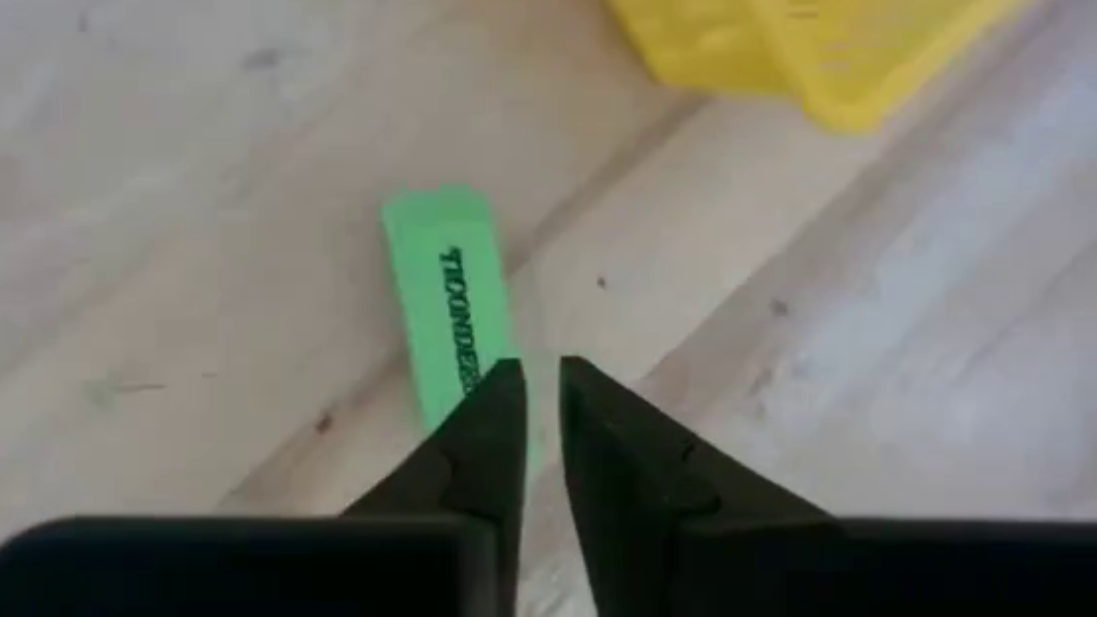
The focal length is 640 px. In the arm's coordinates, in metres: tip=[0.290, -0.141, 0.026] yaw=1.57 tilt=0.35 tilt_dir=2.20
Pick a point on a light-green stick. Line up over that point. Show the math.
Light-green stick: pixel (455, 307)
Going straight down, the gripper lands at: (494, 347)
Gap right in the image ~ -0.008 m
Gap up in the image ~ 0.008 m
Image right, in the arm's axes = (cos(yaw), sin(yaw)) = (cos(1.57), sin(1.57)) = (0.001, 1.000)
Image up, in the arm's axes = (-sin(yaw), cos(yaw)) = (-1.000, 0.001)
Move = gap right * image right + gap up * image up = -0.008 * (0.001, 1.000) + 0.008 * (-1.000, 0.001) = (-0.008, -0.008) m
Target = tip + move = (0.290, -0.141) + (-0.008, -0.008) = (0.282, -0.149) m
Length of the move = sqrt((-0.008)**2 + (-0.008)**2) = 0.011 m
Lined up before the move (within 0.02 m)? 0.011 < 0.02, so yes
